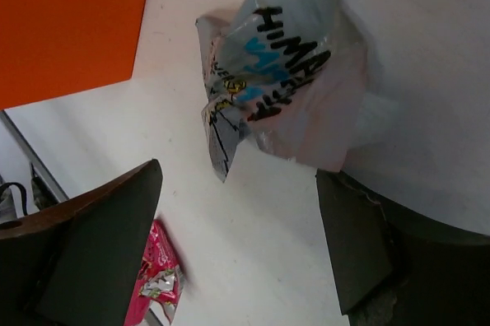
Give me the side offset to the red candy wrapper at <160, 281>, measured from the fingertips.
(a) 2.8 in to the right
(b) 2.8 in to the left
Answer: (b)
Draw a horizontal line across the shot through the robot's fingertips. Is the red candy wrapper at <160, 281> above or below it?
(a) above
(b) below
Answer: (b)
